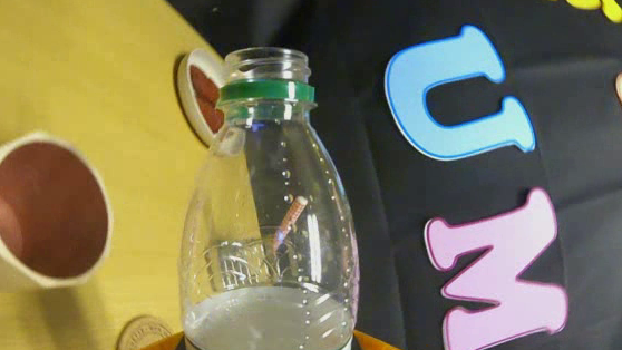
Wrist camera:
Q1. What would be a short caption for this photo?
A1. Clear bottle beside colorful letters

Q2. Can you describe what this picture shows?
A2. A clear plastic bottle with a green ring around its neck and cloudy contents at the bottom stands in front of a yellowish surface with a cream cup on the left and a black surface with a blue U and a pink M on the right.

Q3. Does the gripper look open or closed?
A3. Can't tell; its jaws are mostly hidden

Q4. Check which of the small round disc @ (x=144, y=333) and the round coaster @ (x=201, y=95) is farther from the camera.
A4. the round coaster

